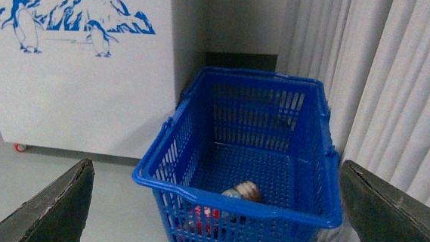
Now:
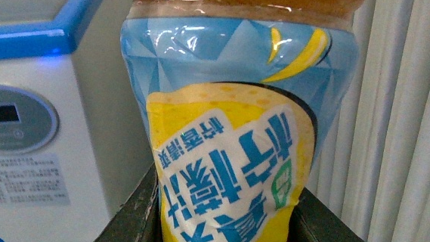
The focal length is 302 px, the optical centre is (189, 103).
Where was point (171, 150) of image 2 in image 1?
moved
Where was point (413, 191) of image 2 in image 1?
out of view
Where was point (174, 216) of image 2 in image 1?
moved
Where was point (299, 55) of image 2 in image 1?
out of view
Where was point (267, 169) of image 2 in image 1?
moved
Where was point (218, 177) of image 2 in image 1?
moved
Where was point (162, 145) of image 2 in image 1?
moved
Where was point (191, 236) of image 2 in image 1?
moved
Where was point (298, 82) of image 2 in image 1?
out of view
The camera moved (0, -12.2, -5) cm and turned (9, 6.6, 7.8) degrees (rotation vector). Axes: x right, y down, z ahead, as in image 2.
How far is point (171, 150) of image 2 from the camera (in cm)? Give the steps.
Match in image 1: it moved, so can't triangulate
Depth by eye ~ 6.7 cm
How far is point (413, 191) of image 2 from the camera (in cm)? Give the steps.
Match in image 1: out of view, so can't triangulate
Depth by eye ~ 39.3 cm
